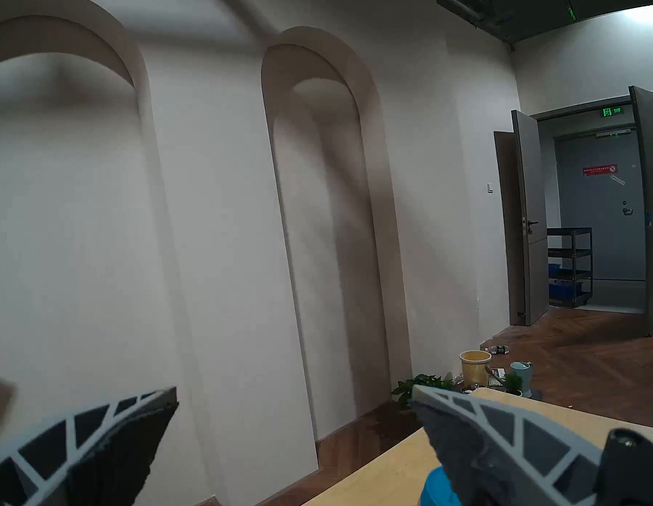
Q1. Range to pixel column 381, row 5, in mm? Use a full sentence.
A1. The distance between the lens and pixel column 381, row 5 is 2186 millimeters.

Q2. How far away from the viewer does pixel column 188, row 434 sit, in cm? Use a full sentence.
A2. Pixel column 188, row 434 lies at roughly 142.6 centimeters from the camera.

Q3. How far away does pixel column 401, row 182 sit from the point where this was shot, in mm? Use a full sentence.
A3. Along the camera's viewing axis, pixel column 401, row 182 is 2159 millimeters out.

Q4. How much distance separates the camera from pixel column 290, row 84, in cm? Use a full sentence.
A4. Measured from the camera, pixel column 290, row 84 is 192.0 centimeters away.

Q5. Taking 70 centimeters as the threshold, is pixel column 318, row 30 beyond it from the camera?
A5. Yes.

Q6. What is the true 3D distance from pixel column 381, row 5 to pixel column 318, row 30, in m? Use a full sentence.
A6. The segment joining pixel column 381, row 5 and pixel column 318, row 30 has a length of 0.669 meters.

